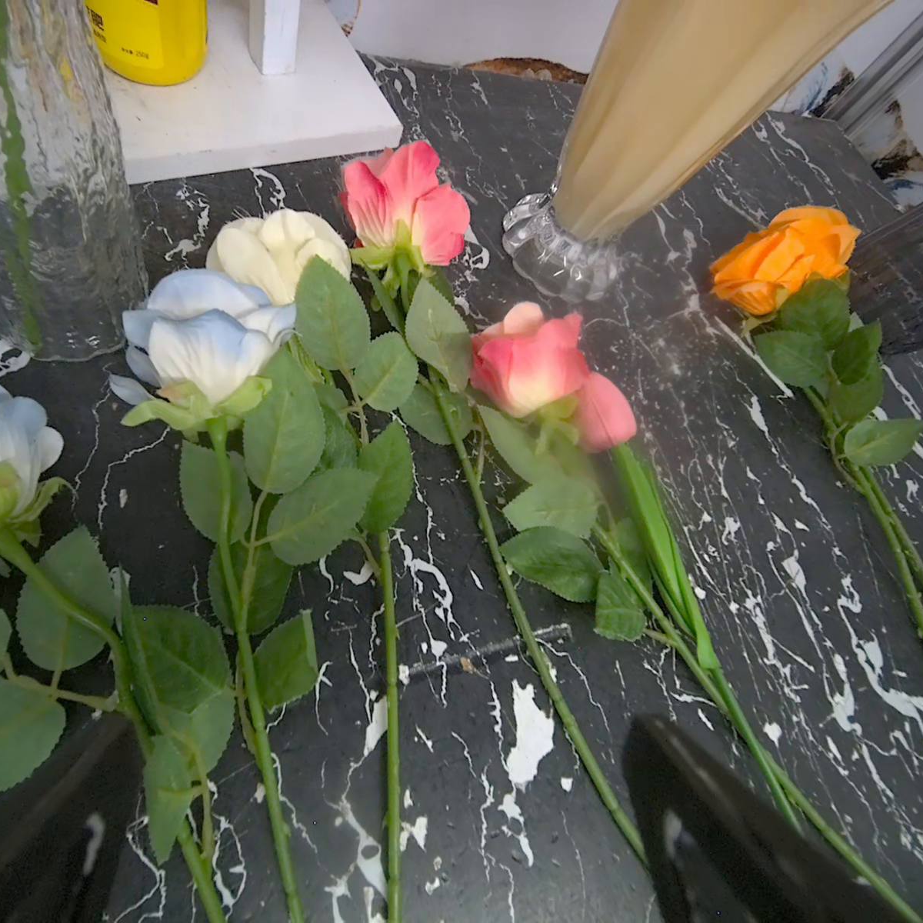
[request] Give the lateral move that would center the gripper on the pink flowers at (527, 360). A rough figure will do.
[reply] right: 8 centimeters
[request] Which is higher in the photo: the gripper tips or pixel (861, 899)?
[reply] the gripper tips
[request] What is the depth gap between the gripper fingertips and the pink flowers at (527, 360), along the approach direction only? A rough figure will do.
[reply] 20 centimeters
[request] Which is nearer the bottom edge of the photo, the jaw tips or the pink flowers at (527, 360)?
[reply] the jaw tips
